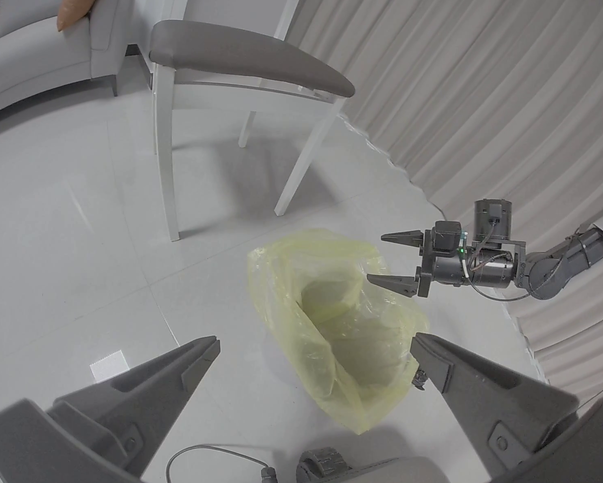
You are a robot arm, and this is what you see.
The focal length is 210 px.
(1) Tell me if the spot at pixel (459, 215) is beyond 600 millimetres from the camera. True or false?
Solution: True
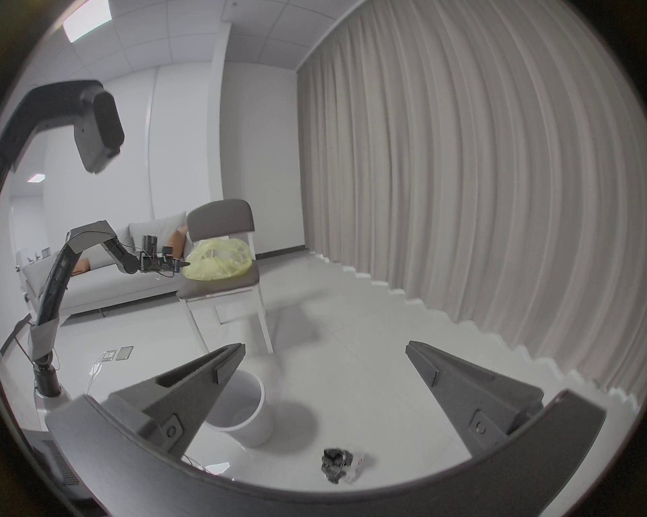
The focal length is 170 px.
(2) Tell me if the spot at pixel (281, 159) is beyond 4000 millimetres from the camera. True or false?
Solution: False
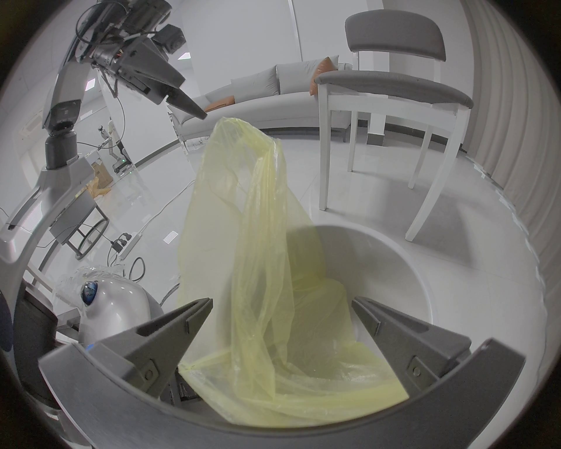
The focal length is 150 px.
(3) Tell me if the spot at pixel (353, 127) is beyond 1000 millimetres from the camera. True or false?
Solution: False
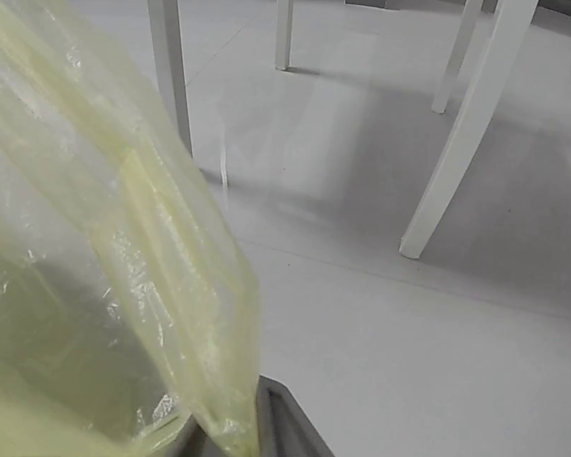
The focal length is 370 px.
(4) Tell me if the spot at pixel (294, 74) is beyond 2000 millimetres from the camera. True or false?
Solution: False
